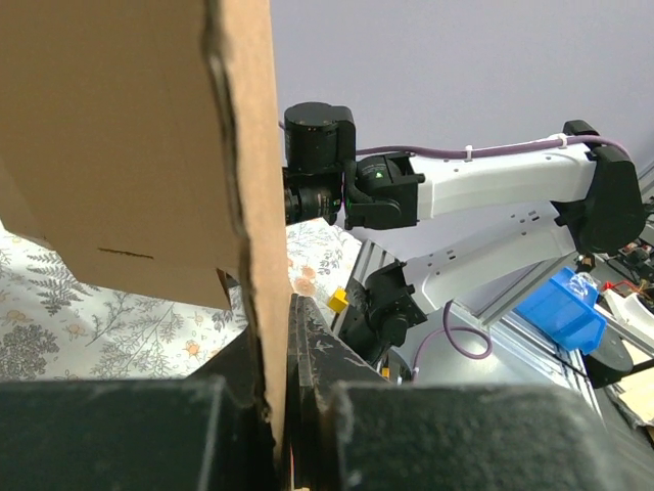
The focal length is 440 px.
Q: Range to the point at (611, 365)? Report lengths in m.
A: Approximately 1.642 m
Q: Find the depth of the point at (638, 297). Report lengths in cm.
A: Approximately 133.6 cm
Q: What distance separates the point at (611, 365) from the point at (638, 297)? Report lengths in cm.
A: Approximately 43.4 cm
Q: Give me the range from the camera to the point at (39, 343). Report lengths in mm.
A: Approximately 427 mm
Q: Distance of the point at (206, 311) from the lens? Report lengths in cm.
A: Approximately 57.4 cm
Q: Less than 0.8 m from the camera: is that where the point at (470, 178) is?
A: Yes
